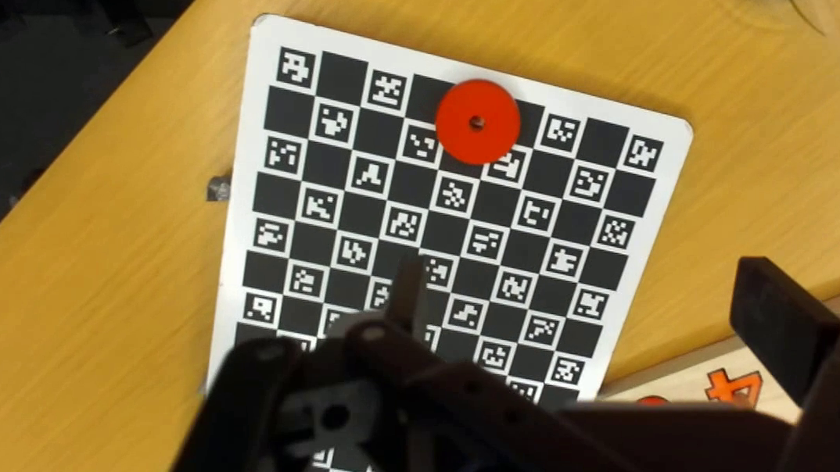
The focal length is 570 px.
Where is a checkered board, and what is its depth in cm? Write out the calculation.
Position in the image: (532, 226)
Opposite edges: (232, 195), (650, 248)
Apparent size = √((650 - 232)² + (248 - 195)²) = 421 px
Actual size ≈ 19.9 cm
Distance = focal length × actual size / apparent size = 570 × 19.9 / 421 = 26.9 cm
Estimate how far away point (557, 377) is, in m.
0.301
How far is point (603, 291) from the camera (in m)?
0.286
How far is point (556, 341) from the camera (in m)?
0.294
